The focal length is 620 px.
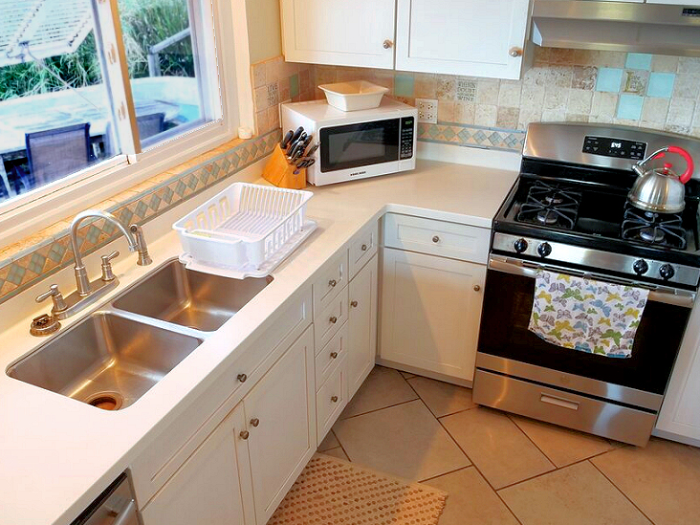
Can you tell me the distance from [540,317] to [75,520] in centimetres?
166

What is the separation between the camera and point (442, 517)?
86.7 inches

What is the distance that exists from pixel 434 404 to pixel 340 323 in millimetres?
693

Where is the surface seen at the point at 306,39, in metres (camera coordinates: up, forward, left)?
(0.94, 2.60, 0.18)

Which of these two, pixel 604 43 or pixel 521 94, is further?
pixel 521 94

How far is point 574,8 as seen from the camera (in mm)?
2138

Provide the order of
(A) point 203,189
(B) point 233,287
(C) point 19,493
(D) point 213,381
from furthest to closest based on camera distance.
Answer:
(A) point 203,189
(B) point 233,287
(D) point 213,381
(C) point 19,493

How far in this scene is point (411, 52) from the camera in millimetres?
2445

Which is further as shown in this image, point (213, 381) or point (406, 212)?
point (406, 212)

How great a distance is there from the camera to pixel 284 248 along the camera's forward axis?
2.04 m

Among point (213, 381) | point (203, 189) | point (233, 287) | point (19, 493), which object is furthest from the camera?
point (203, 189)

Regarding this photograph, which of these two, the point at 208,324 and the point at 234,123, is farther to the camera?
the point at 234,123

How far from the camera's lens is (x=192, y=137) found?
2332mm

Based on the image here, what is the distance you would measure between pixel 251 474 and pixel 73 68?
1.33 m

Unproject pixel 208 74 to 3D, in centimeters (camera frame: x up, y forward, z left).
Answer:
(73, 241, 55)

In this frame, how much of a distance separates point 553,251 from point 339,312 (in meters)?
0.79

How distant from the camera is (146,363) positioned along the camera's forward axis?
1.75 metres

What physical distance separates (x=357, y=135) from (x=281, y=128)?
1.34 feet

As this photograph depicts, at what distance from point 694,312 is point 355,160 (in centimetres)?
139

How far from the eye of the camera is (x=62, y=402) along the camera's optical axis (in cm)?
141

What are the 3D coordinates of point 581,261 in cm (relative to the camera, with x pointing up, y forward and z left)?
(0, 217, -81)

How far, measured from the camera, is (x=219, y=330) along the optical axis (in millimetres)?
1650

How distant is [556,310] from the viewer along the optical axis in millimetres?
2244
